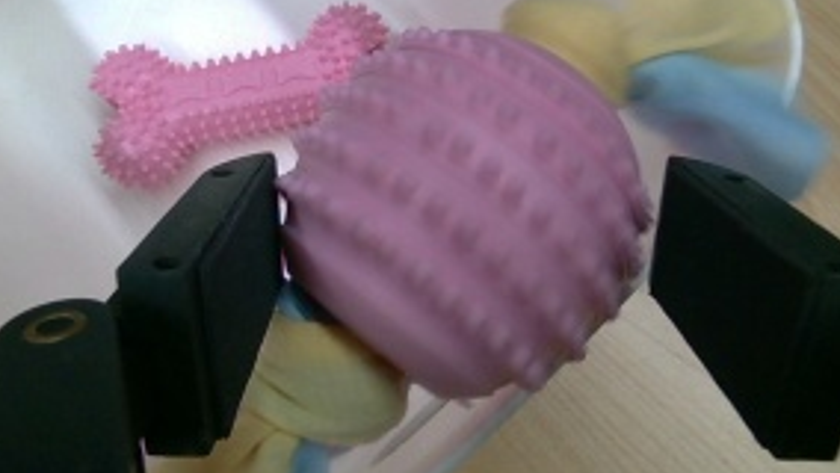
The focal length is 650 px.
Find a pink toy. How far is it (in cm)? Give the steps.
Position in the image: (462, 187)
Endpoints: (362, 339), (576, 71)
Apparent span = sqrt((576 - 362)^2 + (339 - 71)^2) = 343 px
True span ≈ 4.7 cm
Distance from the camera = focal length * true span / apparent span = 650 * 4.7 / 343 = 8.9 cm
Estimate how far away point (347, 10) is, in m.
0.25
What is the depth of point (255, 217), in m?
0.08
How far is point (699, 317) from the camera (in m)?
0.09
